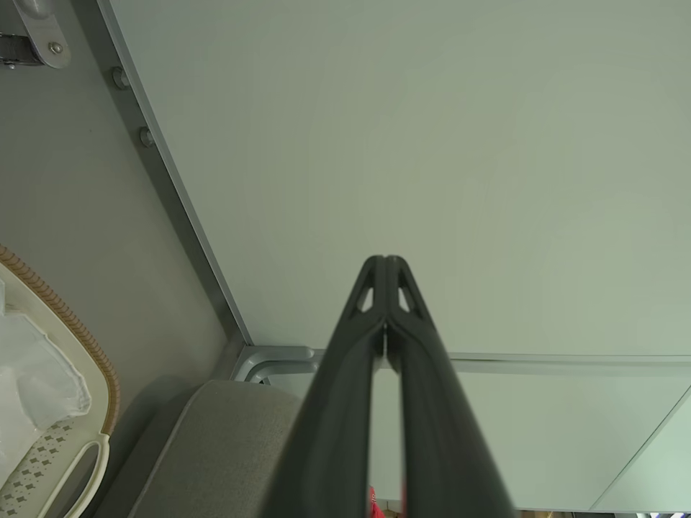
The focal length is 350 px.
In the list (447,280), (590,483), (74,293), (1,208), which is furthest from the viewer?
(590,483)

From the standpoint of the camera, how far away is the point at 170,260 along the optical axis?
29.68 inches

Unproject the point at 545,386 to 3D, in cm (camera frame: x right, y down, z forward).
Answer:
(48.1, 30.7, 80.7)

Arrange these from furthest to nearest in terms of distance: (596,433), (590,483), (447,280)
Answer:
(590,483) → (596,433) → (447,280)

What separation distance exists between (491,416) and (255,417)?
0.634 meters

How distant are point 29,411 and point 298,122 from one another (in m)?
0.506

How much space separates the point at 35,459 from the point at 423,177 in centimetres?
62.4

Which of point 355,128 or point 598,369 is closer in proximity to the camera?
point 355,128

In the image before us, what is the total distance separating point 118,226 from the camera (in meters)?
0.625

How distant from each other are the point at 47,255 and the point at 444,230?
606 millimetres

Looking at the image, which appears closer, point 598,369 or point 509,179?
point 509,179

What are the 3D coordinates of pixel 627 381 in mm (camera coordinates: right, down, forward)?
(651, 286, 752)

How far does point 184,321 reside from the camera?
31.32 inches

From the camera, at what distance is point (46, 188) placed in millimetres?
502

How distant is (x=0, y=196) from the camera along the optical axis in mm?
443

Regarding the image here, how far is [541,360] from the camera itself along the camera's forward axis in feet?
2.537

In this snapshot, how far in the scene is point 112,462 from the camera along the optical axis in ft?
1.985

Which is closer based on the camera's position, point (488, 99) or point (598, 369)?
point (488, 99)

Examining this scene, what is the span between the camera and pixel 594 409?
0.831m

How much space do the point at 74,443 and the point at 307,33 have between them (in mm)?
590

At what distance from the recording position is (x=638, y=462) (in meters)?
0.932

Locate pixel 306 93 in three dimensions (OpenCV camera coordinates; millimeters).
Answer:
(-58, -251, 525)

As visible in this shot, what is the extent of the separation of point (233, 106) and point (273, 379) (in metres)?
0.714
